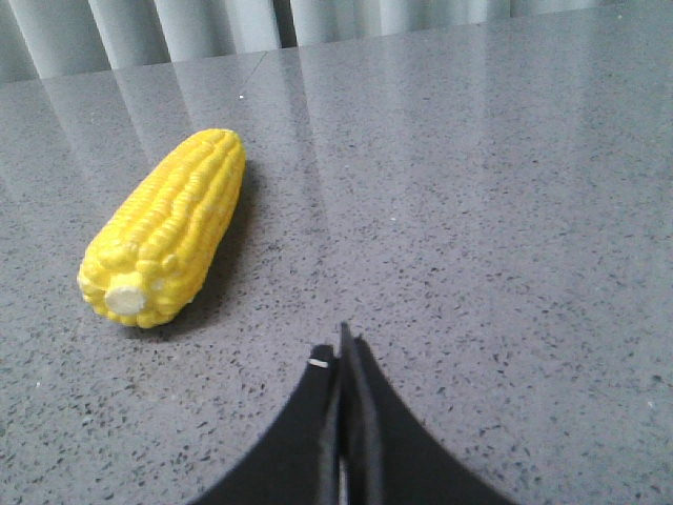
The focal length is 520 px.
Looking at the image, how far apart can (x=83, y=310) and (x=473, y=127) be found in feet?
0.919

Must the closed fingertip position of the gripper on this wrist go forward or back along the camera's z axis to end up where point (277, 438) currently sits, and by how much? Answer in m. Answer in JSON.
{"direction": "back", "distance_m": 0.039}

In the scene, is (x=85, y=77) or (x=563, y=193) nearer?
(x=563, y=193)

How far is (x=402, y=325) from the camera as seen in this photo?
0.213 meters

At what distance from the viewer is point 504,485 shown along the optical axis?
0.496ft

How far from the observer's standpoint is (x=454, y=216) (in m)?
0.278

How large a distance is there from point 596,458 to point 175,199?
0.190 metres

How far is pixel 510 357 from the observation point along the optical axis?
191mm

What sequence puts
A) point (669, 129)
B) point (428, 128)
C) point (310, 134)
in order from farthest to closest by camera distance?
point (310, 134), point (428, 128), point (669, 129)

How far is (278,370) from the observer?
20.1 cm

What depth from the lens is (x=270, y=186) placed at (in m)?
0.340

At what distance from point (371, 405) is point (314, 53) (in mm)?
619

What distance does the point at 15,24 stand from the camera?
2.316 feet

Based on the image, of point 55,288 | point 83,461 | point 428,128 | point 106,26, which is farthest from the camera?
point 106,26

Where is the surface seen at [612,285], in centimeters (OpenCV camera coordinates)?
(11.5, 1.9, 21.6)

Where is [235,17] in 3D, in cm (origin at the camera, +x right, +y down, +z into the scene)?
(-13.0, -29.6, 69.2)

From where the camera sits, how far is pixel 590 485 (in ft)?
0.485

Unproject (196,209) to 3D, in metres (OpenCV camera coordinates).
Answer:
(-0.063, -0.014, 0.240)

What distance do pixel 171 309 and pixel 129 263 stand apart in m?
0.026

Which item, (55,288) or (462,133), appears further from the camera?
(462,133)

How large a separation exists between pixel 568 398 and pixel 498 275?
0.069m

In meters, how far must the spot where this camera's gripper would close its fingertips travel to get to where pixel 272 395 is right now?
0.083

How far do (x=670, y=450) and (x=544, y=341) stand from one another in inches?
2.07

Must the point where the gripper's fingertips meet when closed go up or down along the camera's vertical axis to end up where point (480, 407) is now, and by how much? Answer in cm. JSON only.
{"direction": "down", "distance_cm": 2.4}

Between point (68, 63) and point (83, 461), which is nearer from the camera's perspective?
point (83, 461)

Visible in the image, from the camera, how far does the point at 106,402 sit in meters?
0.199

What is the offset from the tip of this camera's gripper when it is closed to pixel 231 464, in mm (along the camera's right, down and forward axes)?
(-36, 41, 53)
